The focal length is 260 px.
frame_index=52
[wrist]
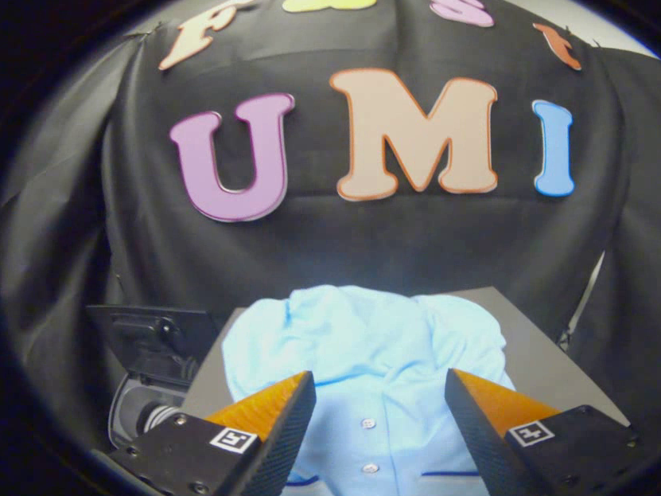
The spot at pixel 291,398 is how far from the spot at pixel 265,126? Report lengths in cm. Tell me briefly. About 54.3 centimeters apart.
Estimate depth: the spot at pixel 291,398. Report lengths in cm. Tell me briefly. About 11.0 centimeters from the camera.
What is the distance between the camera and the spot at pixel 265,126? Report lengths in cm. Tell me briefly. 48.3 centimeters.
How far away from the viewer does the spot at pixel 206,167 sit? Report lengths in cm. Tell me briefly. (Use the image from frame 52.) About 54.0 centimeters from the camera.
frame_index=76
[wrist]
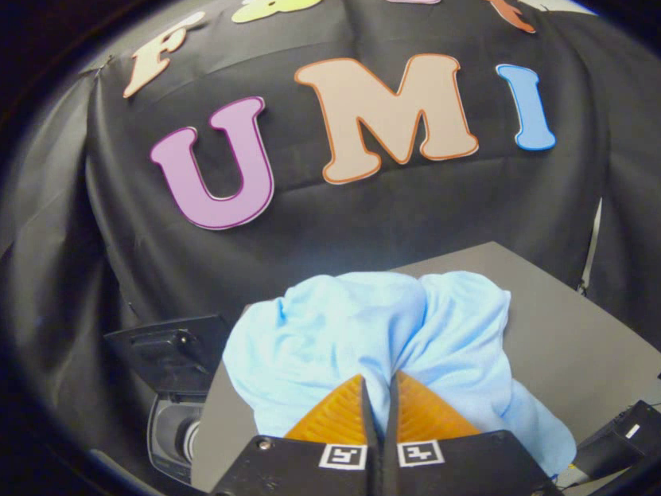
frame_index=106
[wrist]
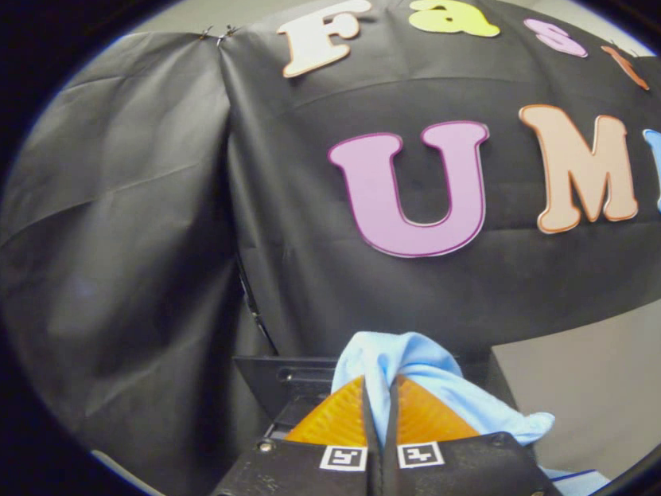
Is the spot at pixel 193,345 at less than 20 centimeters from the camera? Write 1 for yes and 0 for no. 0
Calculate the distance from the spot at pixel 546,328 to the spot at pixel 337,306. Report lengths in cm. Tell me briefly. ~52.7 centimeters
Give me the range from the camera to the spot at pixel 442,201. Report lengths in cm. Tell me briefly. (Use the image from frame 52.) Roughly 52.9 centimeters.
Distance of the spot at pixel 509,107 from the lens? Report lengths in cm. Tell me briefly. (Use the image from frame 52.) Somewhere near 41.5 centimeters.
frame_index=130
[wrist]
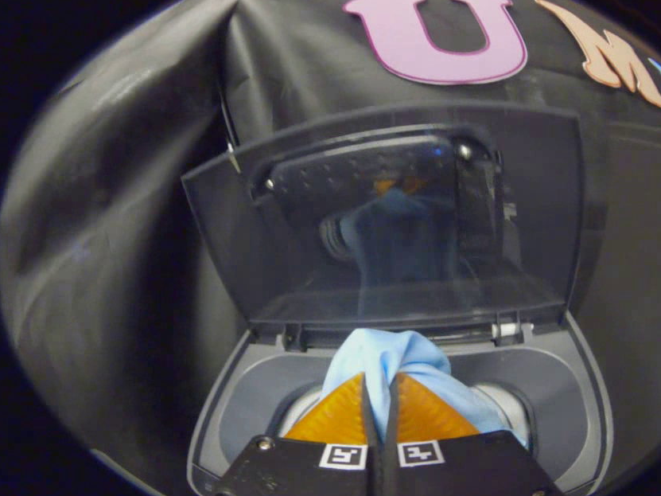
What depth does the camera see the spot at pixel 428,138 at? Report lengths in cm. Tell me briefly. Approximately 15.0 centimeters.
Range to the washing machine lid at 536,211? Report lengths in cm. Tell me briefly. Roughly 14.8 centimeters from the viewpoint.
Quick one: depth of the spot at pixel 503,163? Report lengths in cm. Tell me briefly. It's about 14.3 centimeters away.
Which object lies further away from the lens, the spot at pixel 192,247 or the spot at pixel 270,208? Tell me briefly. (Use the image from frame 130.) My answer is the spot at pixel 192,247.
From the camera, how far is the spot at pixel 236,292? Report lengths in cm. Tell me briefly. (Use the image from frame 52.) It's 67.1 centimeters away.
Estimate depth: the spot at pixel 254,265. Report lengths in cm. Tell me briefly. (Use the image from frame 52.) About 63.6 centimeters from the camera.
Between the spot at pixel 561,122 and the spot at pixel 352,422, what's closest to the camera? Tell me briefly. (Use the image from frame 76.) The spot at pixel 352,422, I think.
